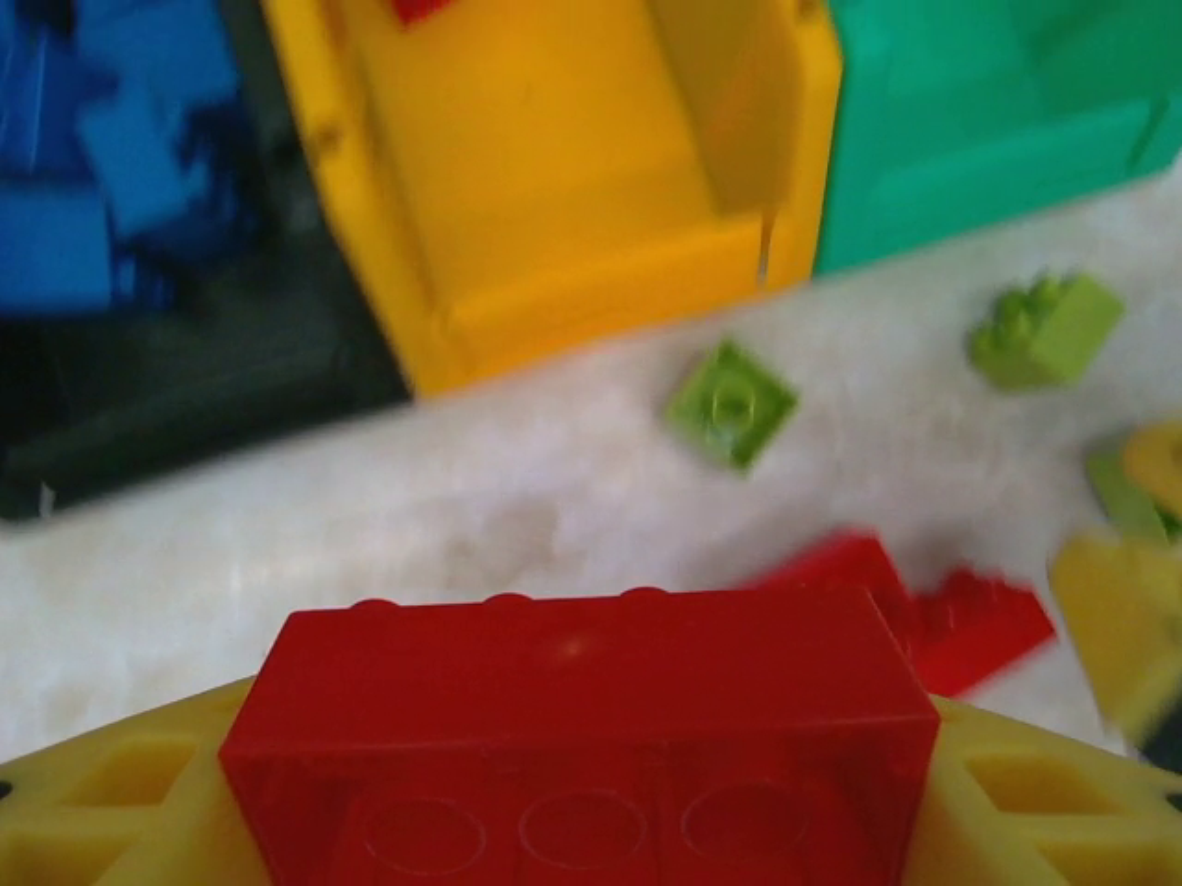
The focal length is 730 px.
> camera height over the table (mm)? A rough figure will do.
240 millimetres.
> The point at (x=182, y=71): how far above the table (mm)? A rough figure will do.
32 millimetres.
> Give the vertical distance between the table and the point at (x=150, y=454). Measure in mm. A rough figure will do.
35 millimetres.
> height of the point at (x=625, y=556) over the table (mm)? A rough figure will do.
0 millimetres.
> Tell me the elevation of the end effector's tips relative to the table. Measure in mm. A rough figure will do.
147 millimetres.
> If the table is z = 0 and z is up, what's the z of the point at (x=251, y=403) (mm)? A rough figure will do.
40 millimetres.
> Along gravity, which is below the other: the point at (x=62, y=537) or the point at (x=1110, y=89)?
The point at (x=62, y=537).
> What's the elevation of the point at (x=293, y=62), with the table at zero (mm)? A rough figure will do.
79 millimetres.
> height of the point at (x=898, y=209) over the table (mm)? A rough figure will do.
43 millimetres.
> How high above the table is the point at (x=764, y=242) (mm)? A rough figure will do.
43 millimetres.
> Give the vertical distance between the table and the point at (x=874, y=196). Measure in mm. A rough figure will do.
48 millimetres.
